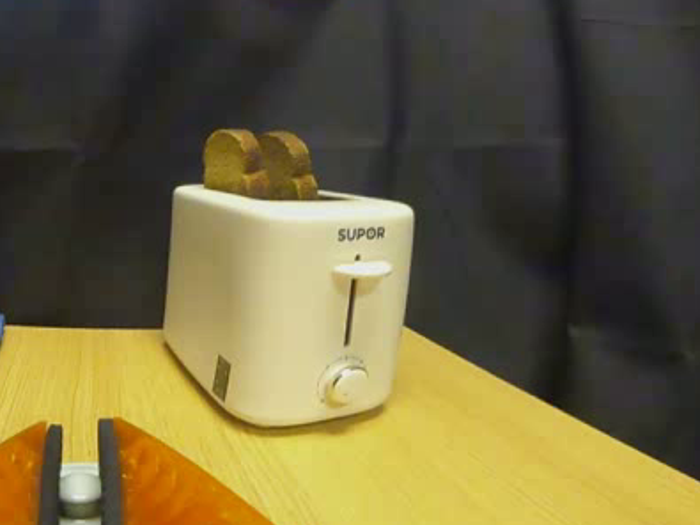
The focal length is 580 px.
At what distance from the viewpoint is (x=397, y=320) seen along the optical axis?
38.5 cm

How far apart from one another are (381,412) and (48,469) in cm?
34.0

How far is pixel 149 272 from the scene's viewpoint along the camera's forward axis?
0.53m

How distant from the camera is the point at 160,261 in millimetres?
532

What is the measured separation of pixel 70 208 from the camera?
473 millimetres

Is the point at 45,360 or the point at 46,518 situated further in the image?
the point at 45,360

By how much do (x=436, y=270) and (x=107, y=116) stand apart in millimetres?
421

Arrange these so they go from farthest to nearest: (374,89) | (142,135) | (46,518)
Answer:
1. (374,89)
2. (142,135)
3. (46,518)

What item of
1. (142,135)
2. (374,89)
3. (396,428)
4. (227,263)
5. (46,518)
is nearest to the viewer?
(46,518)

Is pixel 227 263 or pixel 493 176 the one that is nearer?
pixel 227 263

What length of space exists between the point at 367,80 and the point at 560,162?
9.97 inches

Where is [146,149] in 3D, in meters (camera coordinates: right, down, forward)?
(-0.190, -0.120, 0.497)

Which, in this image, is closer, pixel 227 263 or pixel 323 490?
pixel 323 490

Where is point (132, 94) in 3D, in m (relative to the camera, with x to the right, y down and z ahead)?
(-0.197, -0.178, 0.476)

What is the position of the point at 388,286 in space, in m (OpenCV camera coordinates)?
(0.026, 0.017, 0.369)

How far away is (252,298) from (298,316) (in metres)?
0.03

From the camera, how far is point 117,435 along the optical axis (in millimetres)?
130

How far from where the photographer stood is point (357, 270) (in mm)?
340

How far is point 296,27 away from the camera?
555mm

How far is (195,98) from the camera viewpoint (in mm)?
512

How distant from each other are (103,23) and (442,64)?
0.39 metres

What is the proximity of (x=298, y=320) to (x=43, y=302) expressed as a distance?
0.976ft

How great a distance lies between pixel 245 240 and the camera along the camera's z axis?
0.34m
